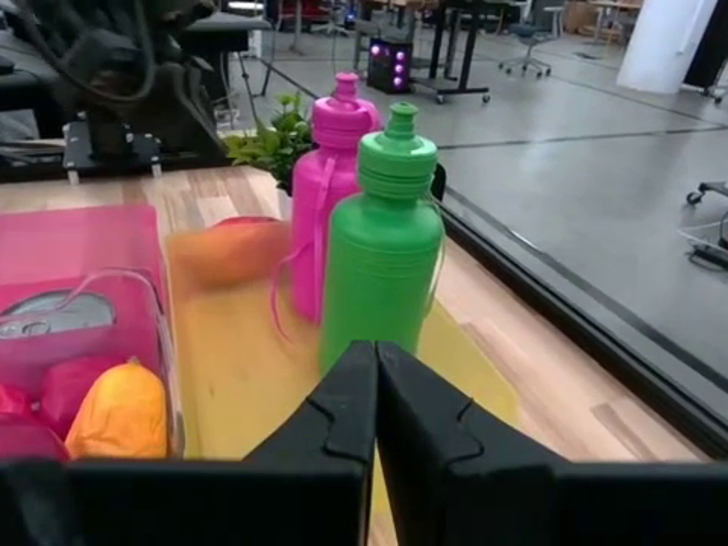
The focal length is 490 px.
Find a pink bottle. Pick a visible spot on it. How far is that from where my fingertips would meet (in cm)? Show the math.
Where the fingertips would meet: pixel (374, 358), depth ~ 10.9 cm
Pink bottle: pixel (345, 114), depth ~ 35.1 cm
Ahead = object depth - fingertip depth = 35.1 - 10.9 = 24.2 cm
Right of the fingertips ~ 0.3 cm
Down from the fingertips ~ -13.3 cm
Total distance = sqrt(ahead**2 + right**2 + down**2) = sqrt(24.2**2 + 0.3**2 + (-13.3)**2) = 27.6 cm
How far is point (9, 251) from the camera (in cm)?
43.1
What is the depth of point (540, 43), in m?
6.774
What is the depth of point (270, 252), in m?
0.462
